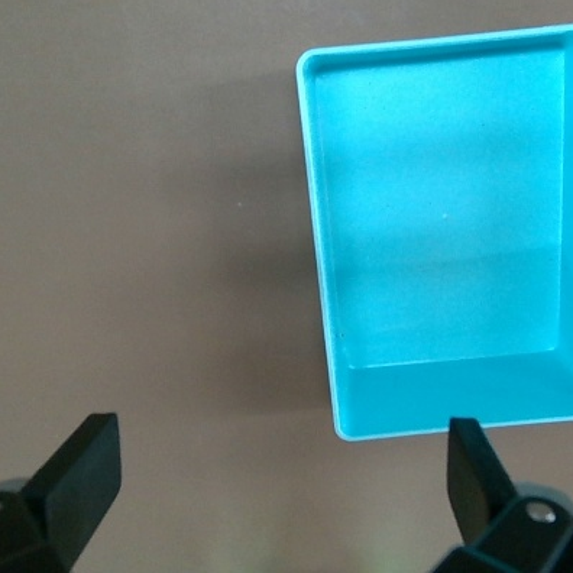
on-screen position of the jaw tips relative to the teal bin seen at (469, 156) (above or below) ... Below.
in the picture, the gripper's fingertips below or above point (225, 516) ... Above.
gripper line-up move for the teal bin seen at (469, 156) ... Right by 14 cm, up by 8 cm.
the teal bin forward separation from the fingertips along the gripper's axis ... 36 cm.
